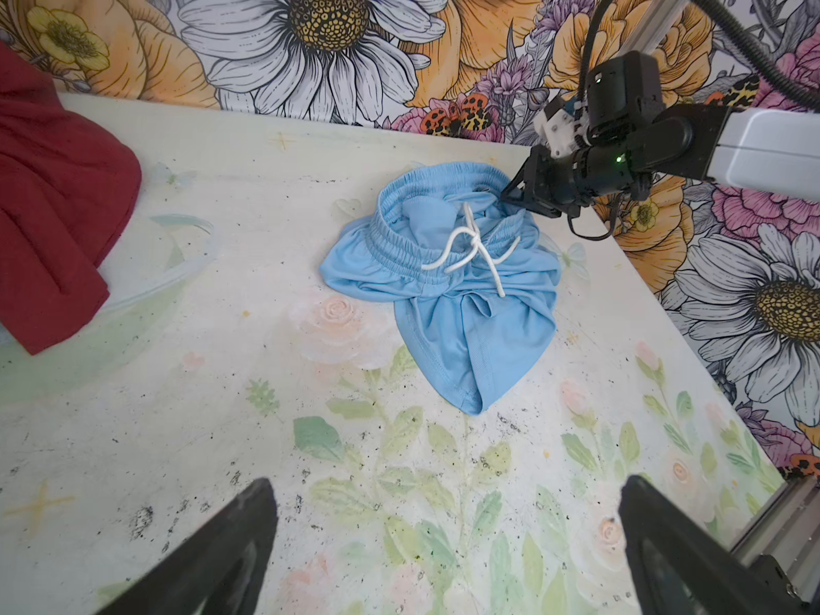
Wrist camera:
Could you tell me how far to the left or right the light blue cloth at column 475, row 336 is from the fingers, in centimetres? Just the number. Positive means right.
3.2

How far forward until the jaws are level with the red cloth at column 52, row 178, in centimetres? Just the number.
26.2

What's the left-right separation from the fingertips to the red cloth at column 52, row 178, in centimetres? Just the number. Count right as positive.
-34.7

From this vantage point, how far off is the light blue cloth at column 475, row 336, in centimetres? Just the number.
43.1

